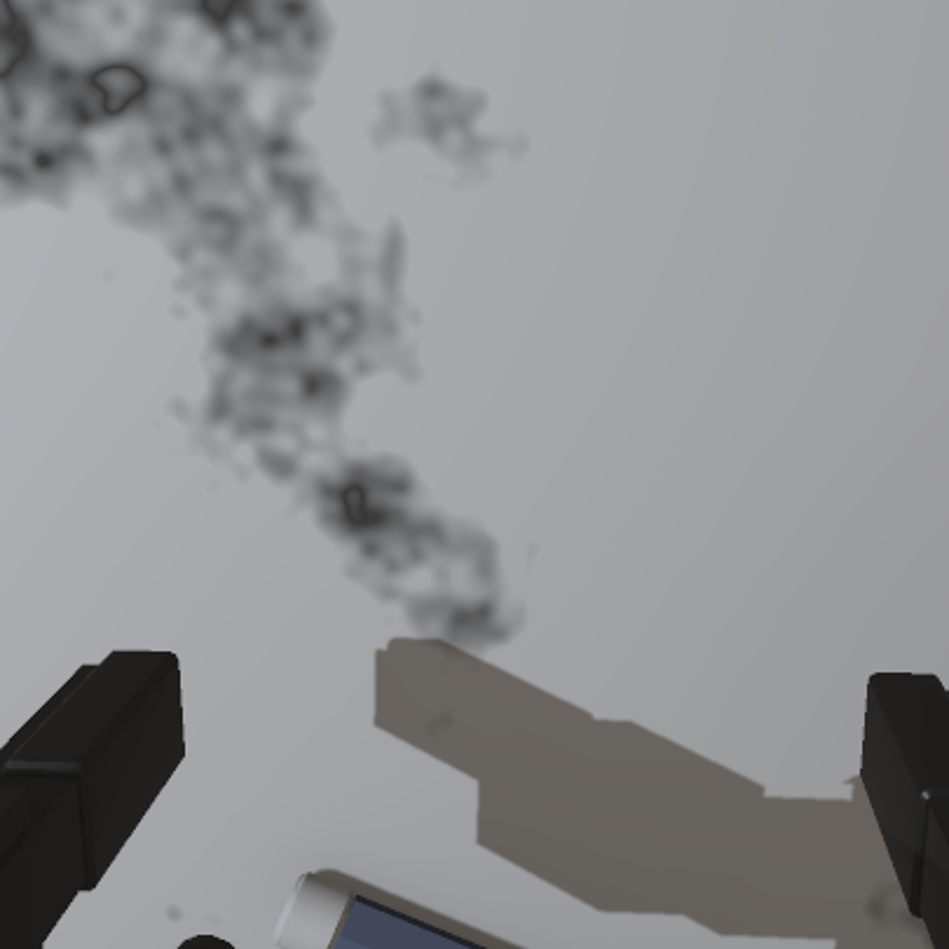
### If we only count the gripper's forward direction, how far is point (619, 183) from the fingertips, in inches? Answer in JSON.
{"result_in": 1.2}

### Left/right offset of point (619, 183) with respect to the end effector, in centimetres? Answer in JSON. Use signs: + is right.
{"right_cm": 1.2}

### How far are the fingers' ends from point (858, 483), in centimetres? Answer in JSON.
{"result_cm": 5.7}

